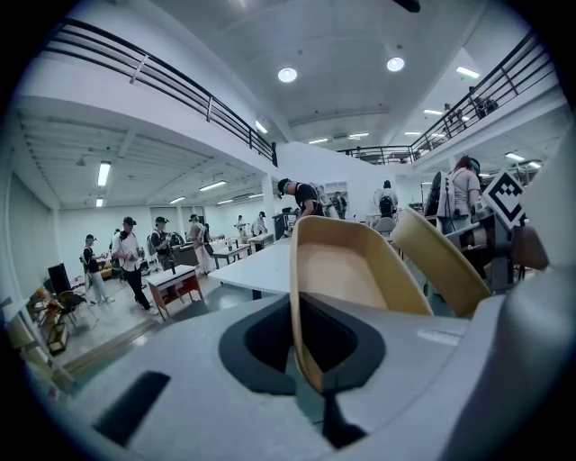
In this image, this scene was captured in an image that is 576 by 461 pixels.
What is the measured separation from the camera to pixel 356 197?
399.7 cm

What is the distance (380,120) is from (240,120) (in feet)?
23.43

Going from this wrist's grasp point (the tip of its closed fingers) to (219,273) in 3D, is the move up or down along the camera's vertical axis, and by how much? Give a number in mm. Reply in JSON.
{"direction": "down", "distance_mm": 187}

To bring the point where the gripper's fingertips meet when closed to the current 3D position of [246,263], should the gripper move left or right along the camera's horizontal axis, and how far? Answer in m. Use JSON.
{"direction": "left", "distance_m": 0.290}

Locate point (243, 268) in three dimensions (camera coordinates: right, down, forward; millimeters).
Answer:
(-269, 224, 723)

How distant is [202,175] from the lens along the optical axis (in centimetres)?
348.8

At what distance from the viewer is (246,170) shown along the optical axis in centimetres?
395.8

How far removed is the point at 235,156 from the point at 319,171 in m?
2.72

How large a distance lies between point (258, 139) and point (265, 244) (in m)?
3.28

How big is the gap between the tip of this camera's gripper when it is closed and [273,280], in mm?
487

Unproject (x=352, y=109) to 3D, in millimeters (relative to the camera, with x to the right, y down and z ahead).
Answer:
(2900, -5709, 4916)

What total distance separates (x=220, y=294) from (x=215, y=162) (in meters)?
2.80

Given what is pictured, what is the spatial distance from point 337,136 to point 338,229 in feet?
29.86

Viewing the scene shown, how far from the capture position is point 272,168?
13.760ft

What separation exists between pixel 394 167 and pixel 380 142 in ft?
12.93

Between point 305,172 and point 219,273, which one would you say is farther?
point 305,172

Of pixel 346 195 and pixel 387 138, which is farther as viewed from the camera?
pixel 387 138

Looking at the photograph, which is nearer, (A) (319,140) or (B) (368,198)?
(B) (368,198)

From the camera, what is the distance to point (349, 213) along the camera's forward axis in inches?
161.00

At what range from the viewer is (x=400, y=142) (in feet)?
20.93

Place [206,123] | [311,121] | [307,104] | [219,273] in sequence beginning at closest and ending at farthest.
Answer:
[219,273] < [206,123] < [307,104] < [311,121]

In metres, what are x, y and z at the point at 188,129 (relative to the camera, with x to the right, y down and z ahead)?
(-1.492, -1.450, 1.427)

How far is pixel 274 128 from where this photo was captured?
5.17 metres

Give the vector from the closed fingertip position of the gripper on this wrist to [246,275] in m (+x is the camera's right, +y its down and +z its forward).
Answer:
(-0.227, 0.174, 0.511)

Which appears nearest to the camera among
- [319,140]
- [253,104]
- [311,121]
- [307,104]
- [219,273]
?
[219,273]

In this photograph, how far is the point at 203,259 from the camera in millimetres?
3233

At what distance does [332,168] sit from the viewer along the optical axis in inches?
161.26
